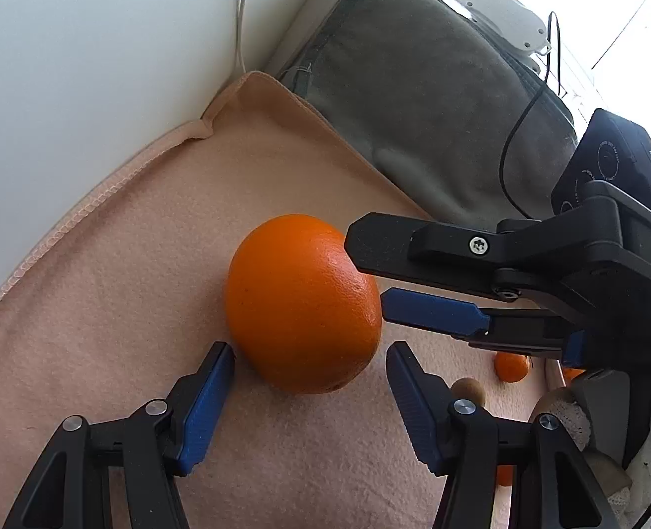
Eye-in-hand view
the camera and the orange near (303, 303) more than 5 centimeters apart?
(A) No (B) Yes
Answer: B
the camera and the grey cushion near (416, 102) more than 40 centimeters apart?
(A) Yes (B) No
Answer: B
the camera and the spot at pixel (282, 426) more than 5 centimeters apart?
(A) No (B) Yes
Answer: B
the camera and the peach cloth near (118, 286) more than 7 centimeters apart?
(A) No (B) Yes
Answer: B
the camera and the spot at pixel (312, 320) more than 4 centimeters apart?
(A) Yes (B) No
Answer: A
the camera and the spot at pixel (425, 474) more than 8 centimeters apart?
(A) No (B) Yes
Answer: B
